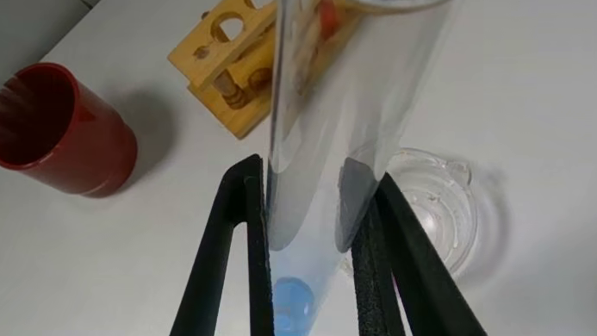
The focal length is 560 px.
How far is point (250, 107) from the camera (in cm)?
42.0
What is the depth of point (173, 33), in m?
0.482
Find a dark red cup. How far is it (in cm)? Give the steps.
Pixel: (80, 161)
Endpoints: (43, 182), (83, 85)
Size in pixels = sqrt((83 - 43)**2 + (182 - 85)**2) = 105 px
Real size ~ 7.5 cm
Depth = focal length * real size / size in pixels = 560 * 7.5 / 105 = 40.0 cm
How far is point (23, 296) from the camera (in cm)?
45.7
